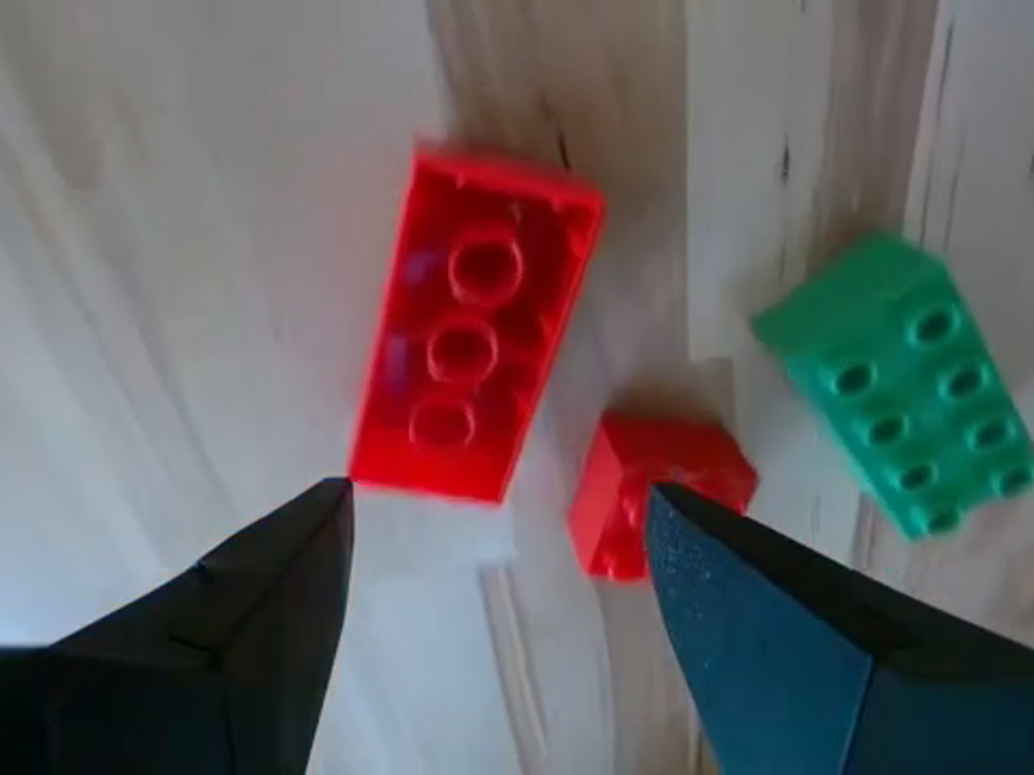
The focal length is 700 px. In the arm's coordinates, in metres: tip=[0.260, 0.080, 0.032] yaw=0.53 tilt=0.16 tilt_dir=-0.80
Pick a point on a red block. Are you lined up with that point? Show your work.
Red block: pixel (474, 323)
Where the gripper would land: (496, 426)
Gap right in the image ≈ -0.005 m
Gap up in the image ≈ 0.021 m
Image right, in the arm's axes = (cos(yaw), sin(yaw)) = (cos(0.53), sin(0.53)) = (0.863, 0.506)
Image up, in the arm's axes = (-sin(yaw), cos(yaw)) = (-0.506, 0.863)
Move = gap right × image right + gap up × image up = -0.005 × (0.863, 0.506) + 0.021 × (-0.506, 0.863) = (-0.015, 0.016) m
Goal = tip + move = (0.260, 0.080) + (-0.015, 0.016) = (0.245, 0.096) m
Length of the move = √((-0.015)² + 0.016²) = 0.022 m
Lined up (within 0.02 m)? 0.022 ≥ 0.02, so no
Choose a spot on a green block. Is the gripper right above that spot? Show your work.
Green block: pixel (901, 379)
Where the gripper would land: (496, 426)
Gap right in the image ≈ 0.078 m
Gap up in the image ≈ 0.008 m
Image right, in the arm's axes = (cos(yaw), sin(yaw)) = (cos(0.53), sin(0.53)) = (0.863, 0.506)
Image up, in the arm's axes = (-sin(yaw), cos(yaw)) = (-0.506, 0.863)
Move = gap right × image right + gap up × image up = 0.078 × (0.863, 0.506) + 0.008 × (-0.506, 0.863) = (0.063, 0.046) m
Goal = tip + move = (0.260, 0.080) + (0.063, 0.046) = (0.323, 0.126) m
Length of the move = √(0.063² + 0.046²) = 0.078 m
Lined up (within 0.02 m)? 0.078 ≥ 0.02, so no
